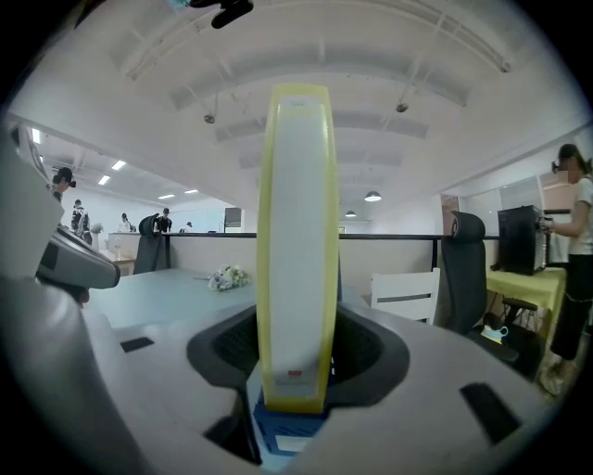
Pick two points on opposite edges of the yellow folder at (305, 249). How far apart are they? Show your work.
Real size ≈ 4.8 cm
Endpoints: (257, 249), (338, 249)
Apparent size = 338 - 257 = 81 px
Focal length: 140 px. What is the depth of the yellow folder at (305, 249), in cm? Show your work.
Distance = focal length × real size / apparent size = 140 × 4.8 / 81 = 8.3 cm
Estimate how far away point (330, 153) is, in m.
0.084
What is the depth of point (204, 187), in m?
3.341
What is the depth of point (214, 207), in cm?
489.3
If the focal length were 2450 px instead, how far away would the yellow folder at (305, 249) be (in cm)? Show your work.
Distance = focal length × real size / apparent size = 2450 × 4.8 / 81 = 145.2 cm
